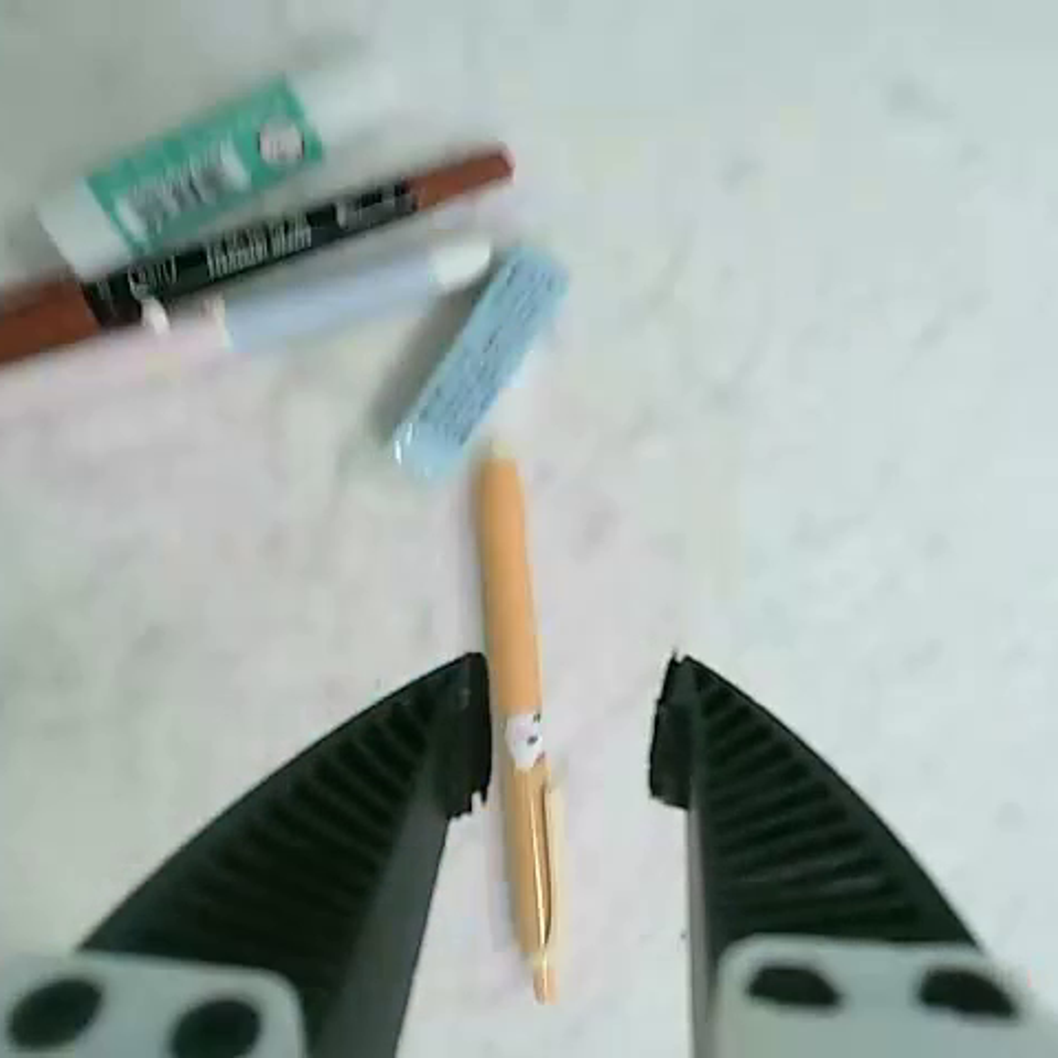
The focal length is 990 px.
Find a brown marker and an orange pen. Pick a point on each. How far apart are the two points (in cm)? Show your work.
Brown marker: at (206, 265), depth: about 22.0 cm
Orange pen: at (508, 598), depth: about 24.1 cm
Gap in the image plane: about 10.0 cm
Depth gap = 24.1 - 22.0 = 2.1 cm
Total distance = sqrt(gap in the image plane^2 + depth gap^2) = sqrt(10.0^2 + 2.1^2) = 10.2 cm
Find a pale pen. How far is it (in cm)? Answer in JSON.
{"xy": [184, 331], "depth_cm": 22.7}
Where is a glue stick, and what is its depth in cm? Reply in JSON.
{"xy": [192, 166], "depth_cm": 21.4}
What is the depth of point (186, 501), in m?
0.23
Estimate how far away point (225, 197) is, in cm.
21.7
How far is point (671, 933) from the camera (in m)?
0.26
